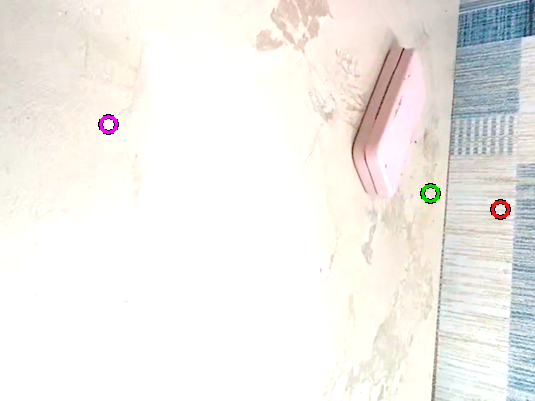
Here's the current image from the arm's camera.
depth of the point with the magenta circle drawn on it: 209 millimeters
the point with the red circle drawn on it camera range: 727 millimeters
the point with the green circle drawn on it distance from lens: 644 millimeters
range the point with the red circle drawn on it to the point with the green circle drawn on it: 176 millimeters
